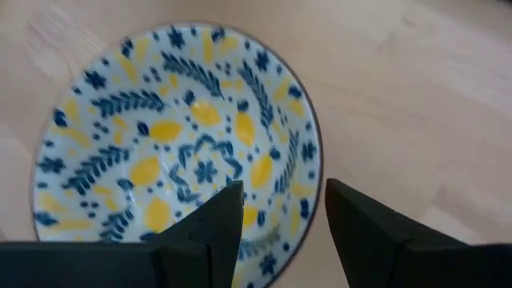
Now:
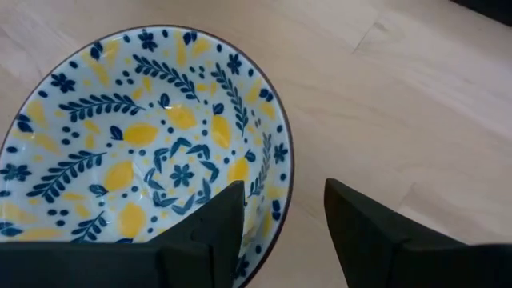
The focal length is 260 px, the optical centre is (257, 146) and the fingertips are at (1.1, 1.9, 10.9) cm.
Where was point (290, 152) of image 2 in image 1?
[318, 150]
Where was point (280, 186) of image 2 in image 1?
[308, 184]
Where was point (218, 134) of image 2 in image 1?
[241, 131]
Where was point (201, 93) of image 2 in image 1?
[226, 90]
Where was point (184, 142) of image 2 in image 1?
[208, 138]
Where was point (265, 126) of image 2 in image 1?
[292, 124]
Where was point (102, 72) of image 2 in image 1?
[131, 69]
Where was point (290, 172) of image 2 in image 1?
[318, 170]
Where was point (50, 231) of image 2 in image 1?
[83, 222]
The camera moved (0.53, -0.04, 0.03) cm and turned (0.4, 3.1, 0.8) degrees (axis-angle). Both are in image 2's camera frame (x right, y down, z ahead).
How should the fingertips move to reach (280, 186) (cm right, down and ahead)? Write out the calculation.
Match in image 1: (308, 184)
Lens distortion: small
Without the rotation = (308, 184) rotated by (-0.4, -3.1, -0.8) degrees = (294, 185)
Parallax in x = 294 − 280 = 14 px
Pixels from centre = 294 − 257 = 37 px
Depth = (focal length × move right − pixels from centre × move ahead) / parallax = (260 × 0.53 − 37 × 0.03) / 14 = (137.8 − 1.11) / 14 = 136.69 / 14 = 9.8 cm
Right of the camera = (x − centre x) × depth / focal length = (280 − 257) × 9.8 / 260 = 0.9 cm
Down from the camera = (y − centre y) × depth / focal length = (186 − 146) × 9.8 / 260 = 1.5 cm
Offset = (right, down, depth) − fingertips = (0.9, 1.5, 9.8) − (1.1, 1.9, 10.9) = (-0.2, -0.4, -1.1) cm
Between the fingers? yes
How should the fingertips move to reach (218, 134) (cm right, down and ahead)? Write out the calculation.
Match in image 1: (241, 131)
Lens distortion: small
Without the rotation = (241, 131) rotated by (-0.4, -3.1, -0.8) degrees = (227, 133)
Parallax in x = 227 − 218 = 9 px, too small to triangulate
Depth by eye ≈ 14.2 cm
Right of the camera = (x − centre x) × depth / focal length = (218 − 257) × 14.2 / 260 = -2.1 cm
Down from the camera = (y − centre y) × depth / focal length = (134 − 146) × 14.2 / 260 = -0.7 cm
Offset = (right, down, depth) − fingertips = (-2.1, -0.7, 14.2) − (1.1, 1.9, 10.9) = (-3.2, -2.6, 3.3) cm
Between the fingers? no
